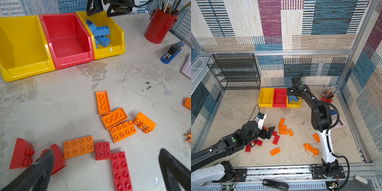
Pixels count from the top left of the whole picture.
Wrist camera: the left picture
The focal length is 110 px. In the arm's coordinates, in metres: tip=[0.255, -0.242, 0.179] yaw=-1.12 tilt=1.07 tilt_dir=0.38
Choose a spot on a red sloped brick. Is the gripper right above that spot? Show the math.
Red sloped brick: pixel (58, 158)
Where the gripper would land: (93, 163)
Error right in the image ≈ -0.068 m
Error up in the image ≈ 0.005 m
Image right, in the arm's axes = (cos(yaw), sin(yaw)) = (cos(-1.12), sin(-1.12)) = (0.436, -0.900)
Image up, in the arm's axes = (-sin(yaw), cos(yaw)) = (0.900, 0.436)
Move = error right × image right + error up × image up = -0.068 × (0.436, -0.900) + 0.005 × (0.900, 0.436) = (-0.025, 0.063) m
Target = tip + move = (0.255, -0.242) + (-0.025, 0.063) = (0.230, -0.179) m
Distance to move = √((-0.025)² + 0.063²) = 0.068 m
Lined up (within 0.02 m)? 0.068 ≥ 0.02, so no
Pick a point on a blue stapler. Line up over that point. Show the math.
Blue stapler: pixel (171, 52)
Where the gripper would land: (93, 163)
Error right in the image ≈ 0.270 m
Error up in the image ≈ 0.328 m
Image right, in the arm's axes = (cos(yaw), sin(yaw)) = (cos(-1.12), sin(-1.12)) = (0.436, -0.900)
Image up, in the arm's axes = (-sin(yaw), cos(yaw)) = (0.900, 0.436)
Move = error right × image right + error up × image up = 0.270 × (0.436, -0.900) + 0.328 × (0.900, 0.436) = (0.413, -0.100) m
Target = tip + move = (0.255, -0.242) + (0.413, -0.100) = (0.668, -0.342) m
Distance to move = √(0.413² + (-0.100)²) = 0.425 m
Lined up before moving (within 0.02 m)? 0.425 ≥ 0.02, so no
